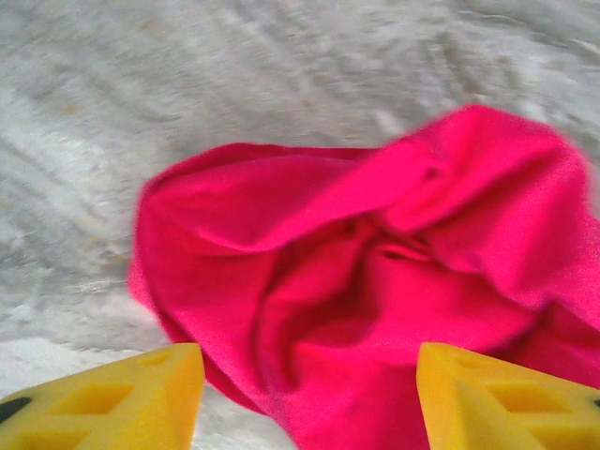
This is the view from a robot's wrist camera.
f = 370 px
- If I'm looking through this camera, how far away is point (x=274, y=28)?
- 228 mm from the camera.
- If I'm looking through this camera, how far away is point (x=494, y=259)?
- 166 mm from the camera.
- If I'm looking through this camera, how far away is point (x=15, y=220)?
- 172 mm from the camera.
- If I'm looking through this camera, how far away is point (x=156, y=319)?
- 193 mm from the camera.
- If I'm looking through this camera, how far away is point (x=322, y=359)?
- 180 mm from the camera.
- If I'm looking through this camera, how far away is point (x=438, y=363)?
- 80 mm from the camera.
